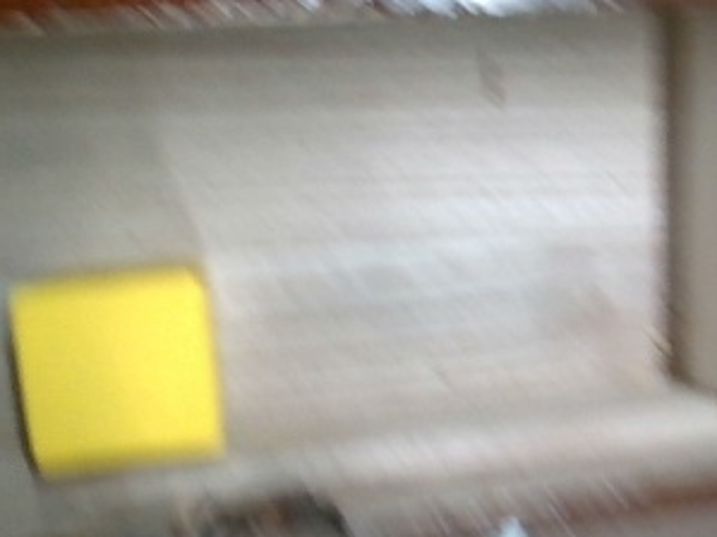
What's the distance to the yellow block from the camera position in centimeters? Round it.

27 cm

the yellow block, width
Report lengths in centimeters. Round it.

6 cm

